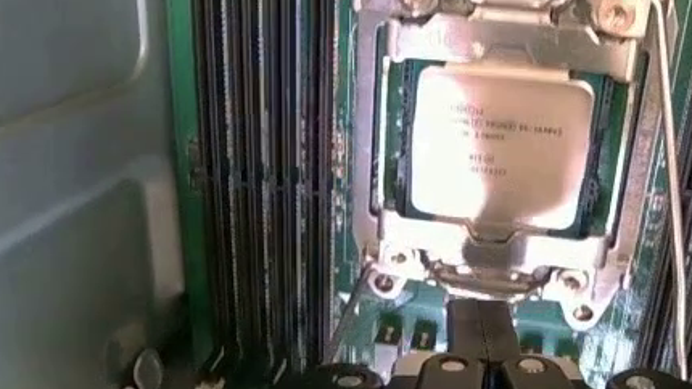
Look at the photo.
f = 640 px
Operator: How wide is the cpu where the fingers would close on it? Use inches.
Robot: ~1.7 inches
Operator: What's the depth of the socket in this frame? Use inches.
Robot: ~6.7 inches
